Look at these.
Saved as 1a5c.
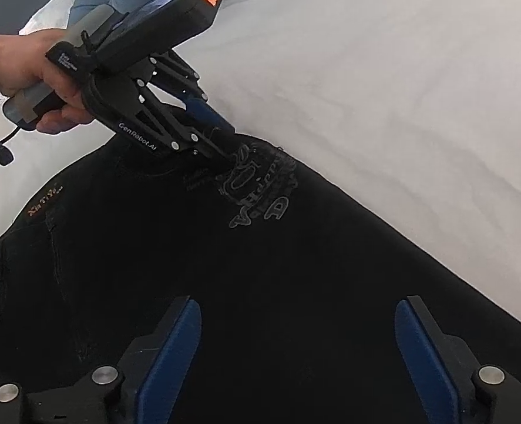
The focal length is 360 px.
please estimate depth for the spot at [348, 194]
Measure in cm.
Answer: 27 cm
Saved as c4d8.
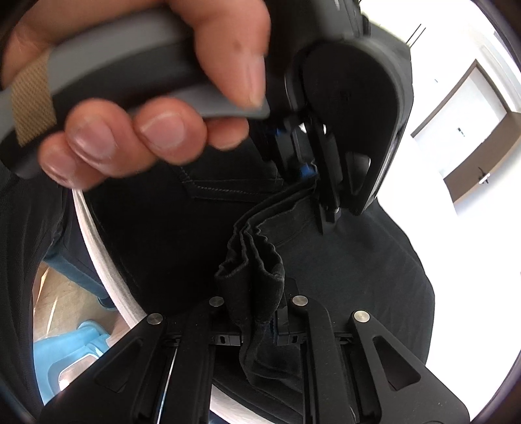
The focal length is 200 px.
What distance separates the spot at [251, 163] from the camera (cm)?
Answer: 20 cm
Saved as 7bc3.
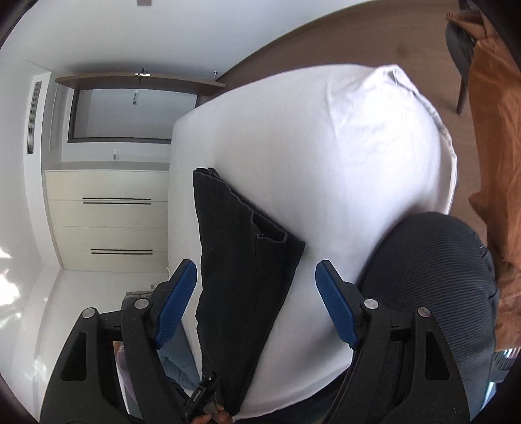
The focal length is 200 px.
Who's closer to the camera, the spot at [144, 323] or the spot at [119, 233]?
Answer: The spot at [144, 323]
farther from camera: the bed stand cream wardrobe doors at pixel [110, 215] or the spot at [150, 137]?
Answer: The spot at [150, 137]
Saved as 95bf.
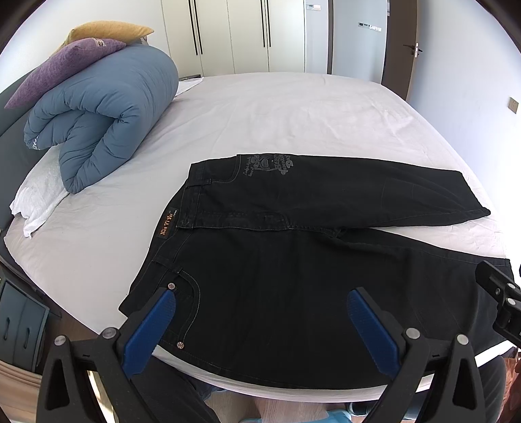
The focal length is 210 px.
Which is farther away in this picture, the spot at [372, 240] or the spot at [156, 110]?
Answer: The spot at [156, 110]
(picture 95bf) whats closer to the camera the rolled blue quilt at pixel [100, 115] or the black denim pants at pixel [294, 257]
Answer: The black denim pants
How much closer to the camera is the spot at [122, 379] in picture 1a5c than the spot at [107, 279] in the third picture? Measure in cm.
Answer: 306 cm
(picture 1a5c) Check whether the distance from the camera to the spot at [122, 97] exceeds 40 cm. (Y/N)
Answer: N
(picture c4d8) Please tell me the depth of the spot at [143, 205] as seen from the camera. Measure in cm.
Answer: 14 cm
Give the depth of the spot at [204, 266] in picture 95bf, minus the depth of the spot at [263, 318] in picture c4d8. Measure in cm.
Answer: 24 cm
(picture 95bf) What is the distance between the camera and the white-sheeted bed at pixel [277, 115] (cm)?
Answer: 73 cm
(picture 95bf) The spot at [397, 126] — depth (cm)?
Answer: 66 cm
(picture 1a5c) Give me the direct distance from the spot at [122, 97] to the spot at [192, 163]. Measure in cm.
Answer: 9 cm
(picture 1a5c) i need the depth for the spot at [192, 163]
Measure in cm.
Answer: 33 cm
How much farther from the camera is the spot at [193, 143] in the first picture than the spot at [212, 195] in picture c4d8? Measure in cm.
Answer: 15 cm
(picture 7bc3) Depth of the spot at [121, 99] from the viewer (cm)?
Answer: 291 cm
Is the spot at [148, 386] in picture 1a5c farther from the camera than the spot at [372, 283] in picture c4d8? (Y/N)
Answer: N
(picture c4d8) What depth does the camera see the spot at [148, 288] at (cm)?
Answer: 11 cm
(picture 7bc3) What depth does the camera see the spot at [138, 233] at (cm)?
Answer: 337 cm
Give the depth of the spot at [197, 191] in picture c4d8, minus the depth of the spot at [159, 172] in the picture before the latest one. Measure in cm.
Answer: -302 cm
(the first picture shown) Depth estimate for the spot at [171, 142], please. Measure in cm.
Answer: 30 cm
